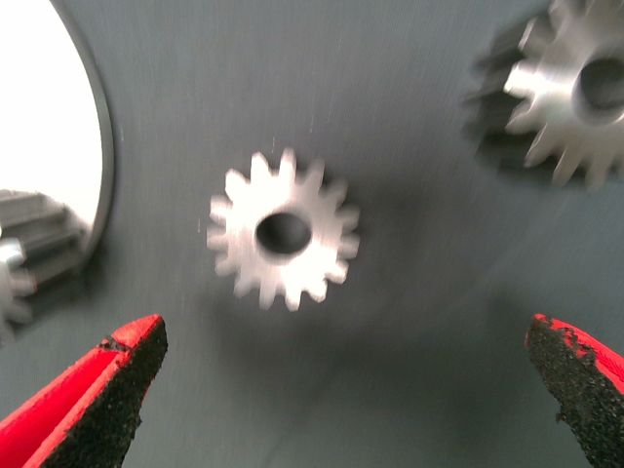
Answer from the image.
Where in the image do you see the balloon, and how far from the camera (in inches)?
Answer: I can't see the balloon here.
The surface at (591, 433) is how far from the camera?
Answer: roughly 2.9 in
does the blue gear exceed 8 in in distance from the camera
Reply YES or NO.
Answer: I can't spot any blue gear.
